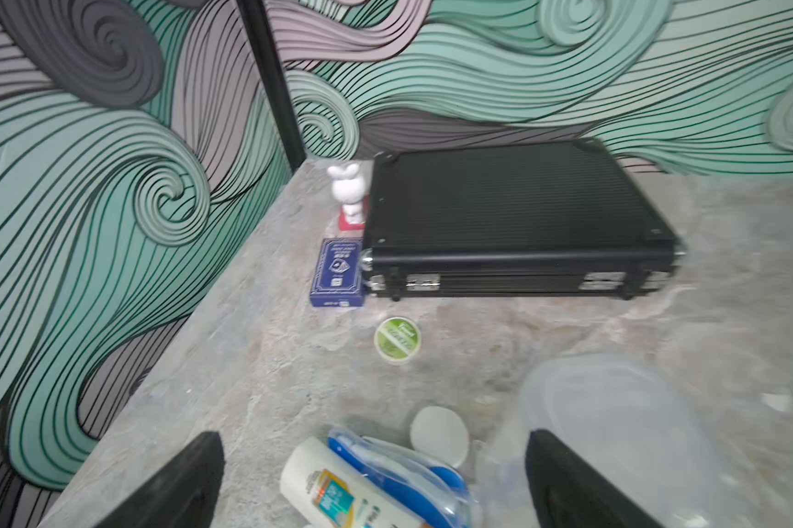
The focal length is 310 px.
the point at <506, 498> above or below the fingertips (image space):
below
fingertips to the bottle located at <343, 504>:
left: 0.02 metres, down: 0.13 metres, forward: 0.05 metres
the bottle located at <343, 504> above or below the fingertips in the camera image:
below
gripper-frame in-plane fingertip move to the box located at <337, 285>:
left: 0.04 metres, down: 0.09 metres
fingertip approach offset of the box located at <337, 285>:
0.24 metres
